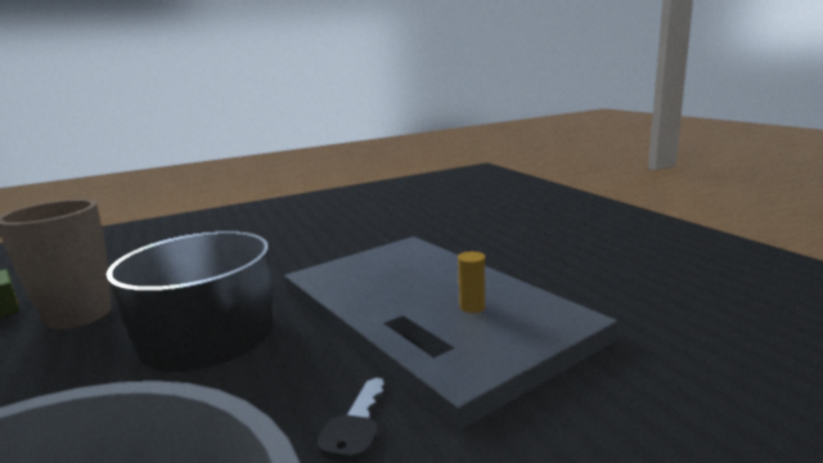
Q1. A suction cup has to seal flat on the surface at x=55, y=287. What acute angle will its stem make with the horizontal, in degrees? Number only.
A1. 7

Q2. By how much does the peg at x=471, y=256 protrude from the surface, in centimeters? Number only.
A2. 2.8

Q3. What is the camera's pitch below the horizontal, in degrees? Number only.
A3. 19

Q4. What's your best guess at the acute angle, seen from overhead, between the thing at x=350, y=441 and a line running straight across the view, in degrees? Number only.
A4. 74

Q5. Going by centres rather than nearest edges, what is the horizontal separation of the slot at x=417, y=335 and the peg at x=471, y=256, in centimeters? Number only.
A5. 3.8

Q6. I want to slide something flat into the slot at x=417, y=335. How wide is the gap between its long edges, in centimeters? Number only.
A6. 1.2

